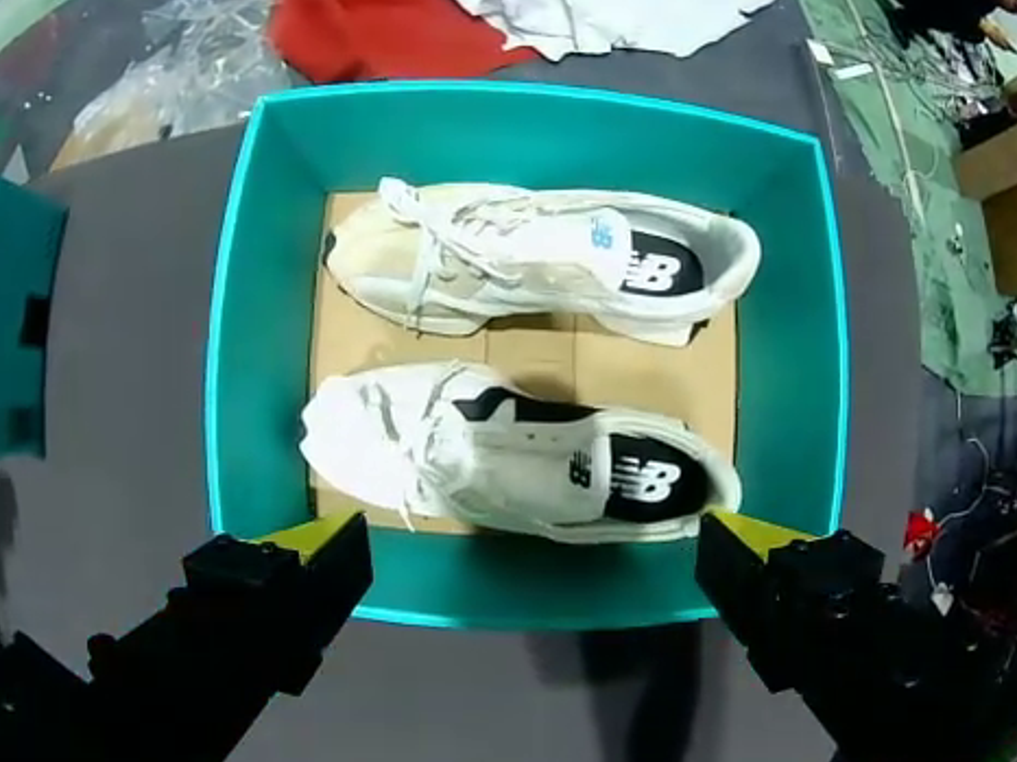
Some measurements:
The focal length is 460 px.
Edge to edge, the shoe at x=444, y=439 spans 81 millimeters.
